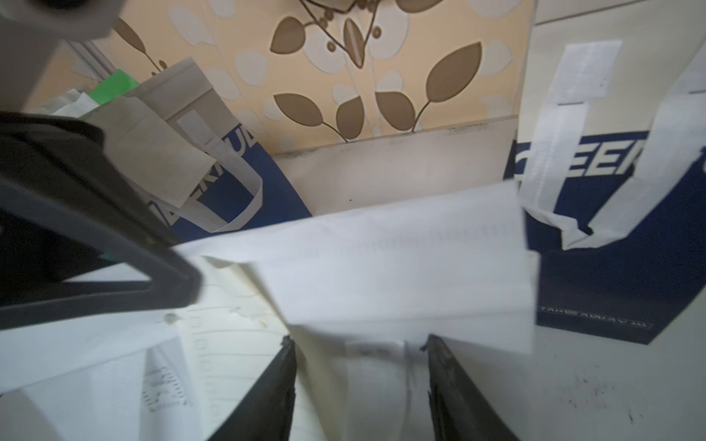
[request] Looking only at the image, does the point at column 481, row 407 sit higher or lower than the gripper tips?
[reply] lower
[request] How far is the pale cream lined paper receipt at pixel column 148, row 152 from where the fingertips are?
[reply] 0.303 m
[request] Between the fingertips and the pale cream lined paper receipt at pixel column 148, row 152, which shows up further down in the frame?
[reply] the fingertips
